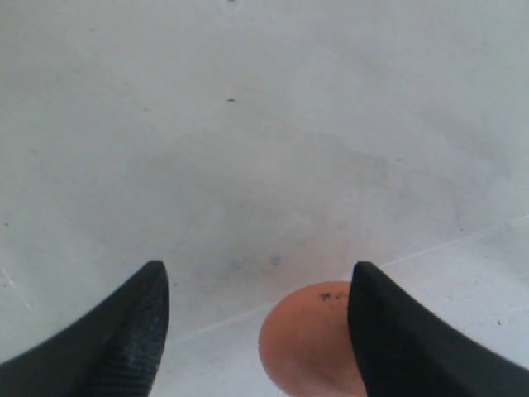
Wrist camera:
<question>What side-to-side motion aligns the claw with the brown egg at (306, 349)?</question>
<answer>Something like 1.3 cm right.</answer>
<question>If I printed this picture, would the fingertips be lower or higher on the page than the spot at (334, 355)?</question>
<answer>In the picture, the fingertips appear higher than the spot at (334, 355).</answer>
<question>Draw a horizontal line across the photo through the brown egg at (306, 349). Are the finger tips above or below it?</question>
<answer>In the photo, the finger tips are above the brown egg at (306, 349).</answer>
